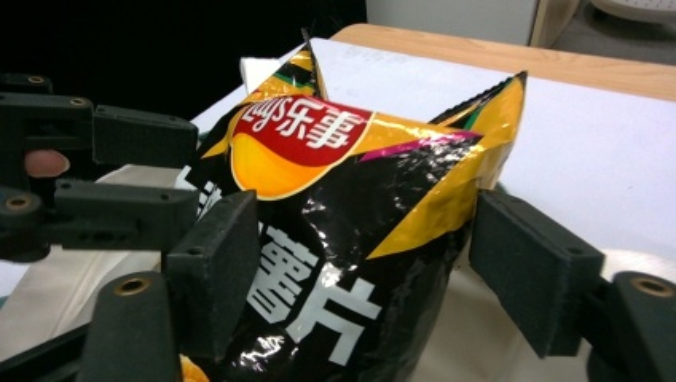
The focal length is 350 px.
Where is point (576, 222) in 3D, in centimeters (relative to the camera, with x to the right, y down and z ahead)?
(15.0, 2.0, 21.5)

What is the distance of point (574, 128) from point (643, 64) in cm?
15.1

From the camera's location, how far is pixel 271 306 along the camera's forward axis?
0.295 ft

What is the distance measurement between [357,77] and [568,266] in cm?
34.8

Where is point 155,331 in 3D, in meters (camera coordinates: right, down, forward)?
(-0.028, 0.022, 0.053)

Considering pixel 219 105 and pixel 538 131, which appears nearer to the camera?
pixel 538 131

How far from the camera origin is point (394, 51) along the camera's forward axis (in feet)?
1.43

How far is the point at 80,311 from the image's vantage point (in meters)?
0.21

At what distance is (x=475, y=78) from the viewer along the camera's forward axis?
0.34m

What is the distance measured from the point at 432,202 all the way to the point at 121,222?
0.320 ft

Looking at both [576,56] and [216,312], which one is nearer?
[216,312]

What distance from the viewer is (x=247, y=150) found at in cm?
12.6

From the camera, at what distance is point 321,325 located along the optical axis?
0.09 m

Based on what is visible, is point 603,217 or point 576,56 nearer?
point 603,217

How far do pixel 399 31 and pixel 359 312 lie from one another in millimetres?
482

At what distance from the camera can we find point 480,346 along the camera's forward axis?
0.17 metres

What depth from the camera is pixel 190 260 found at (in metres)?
0.06

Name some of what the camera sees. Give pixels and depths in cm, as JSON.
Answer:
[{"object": "white cloth tote bag", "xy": [62, 287], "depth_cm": 21.3}]
